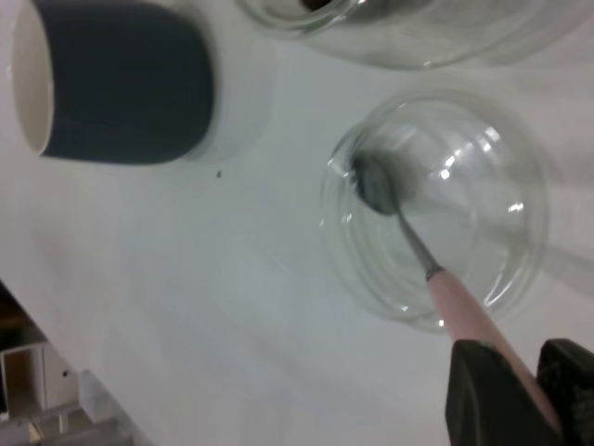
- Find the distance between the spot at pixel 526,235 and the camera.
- I'd estimate 0.188 m.
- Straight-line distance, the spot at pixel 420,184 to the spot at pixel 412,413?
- Roughly 0.097 m.
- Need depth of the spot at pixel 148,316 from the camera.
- Around 0.440 m.
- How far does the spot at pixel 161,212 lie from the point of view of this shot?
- I'd say 0.398 m.
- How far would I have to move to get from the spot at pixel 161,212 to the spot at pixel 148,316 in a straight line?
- Around 0.092 m, point to point.
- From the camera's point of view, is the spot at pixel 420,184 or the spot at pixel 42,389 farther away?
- The spot at pixel 42,389 is the farther one.
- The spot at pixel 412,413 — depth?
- Close to 0.238 m.
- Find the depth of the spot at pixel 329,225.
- That's 0.263 m.
